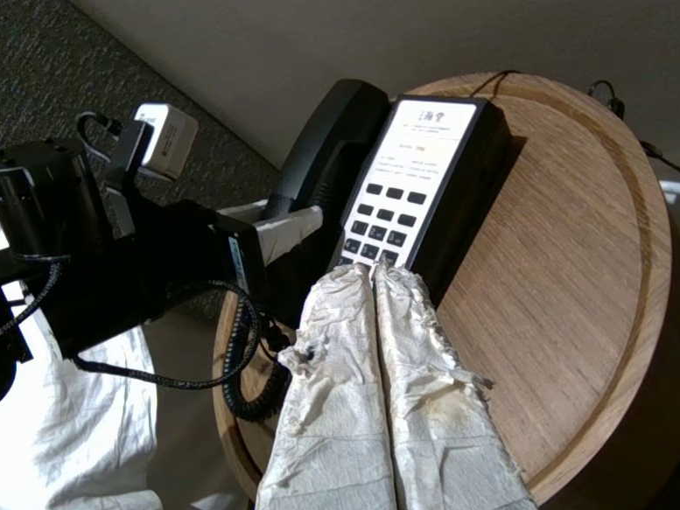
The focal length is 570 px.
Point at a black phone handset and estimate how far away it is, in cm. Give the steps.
Pixel: (337, 138)
Edge pixels: (278, 183), (343, 210)
Size in pixels = √((343 − 278)² + (210 − 183)²) = 70 px
Physical size ≈ 5.7 cm
Depth = focal length × physical size / size in pixels = 570 × 5.7 / 70 = 46.4 cm
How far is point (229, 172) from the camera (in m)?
0.76
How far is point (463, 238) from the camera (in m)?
0.42
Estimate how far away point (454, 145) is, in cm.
40.3
